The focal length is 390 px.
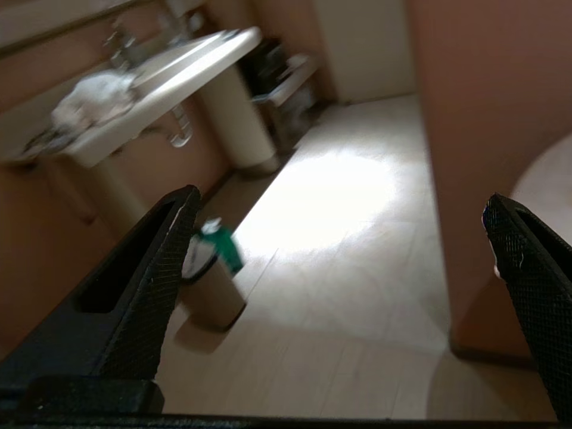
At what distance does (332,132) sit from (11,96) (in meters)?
1.515

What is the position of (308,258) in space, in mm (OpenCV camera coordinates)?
(93, 176, 1537)

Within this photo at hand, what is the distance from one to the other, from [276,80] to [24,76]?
1235 mm

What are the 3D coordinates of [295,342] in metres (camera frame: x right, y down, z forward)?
(0.033, 0.420, 1.261)

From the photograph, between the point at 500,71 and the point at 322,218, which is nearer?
the point at 500,71

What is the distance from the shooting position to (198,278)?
4.333ft

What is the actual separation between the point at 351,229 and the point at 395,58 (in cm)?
125.9

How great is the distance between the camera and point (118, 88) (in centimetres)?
137.0

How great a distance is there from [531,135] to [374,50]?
184.6 cm

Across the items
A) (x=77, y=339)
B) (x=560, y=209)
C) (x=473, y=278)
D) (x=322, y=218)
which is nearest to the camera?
(x=77, y=339)

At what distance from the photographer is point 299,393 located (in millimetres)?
1123

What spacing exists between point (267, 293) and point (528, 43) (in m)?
1.162

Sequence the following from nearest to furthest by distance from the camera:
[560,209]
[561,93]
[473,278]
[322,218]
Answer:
[560,209], [561,93], [473,278], [322,218]

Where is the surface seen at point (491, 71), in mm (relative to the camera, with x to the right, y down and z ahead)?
(333, -232, 607)

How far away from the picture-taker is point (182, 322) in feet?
5.083

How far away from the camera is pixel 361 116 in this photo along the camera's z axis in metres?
2.313

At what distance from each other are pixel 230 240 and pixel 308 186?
20.72 inches

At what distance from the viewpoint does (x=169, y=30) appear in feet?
6.476

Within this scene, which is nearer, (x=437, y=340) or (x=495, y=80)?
(x=495, y=80)

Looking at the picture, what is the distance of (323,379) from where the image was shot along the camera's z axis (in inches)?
44.29

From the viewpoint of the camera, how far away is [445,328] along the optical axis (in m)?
1.090

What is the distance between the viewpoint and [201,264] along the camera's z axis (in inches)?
53.45

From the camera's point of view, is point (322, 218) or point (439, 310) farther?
point (322, 218)
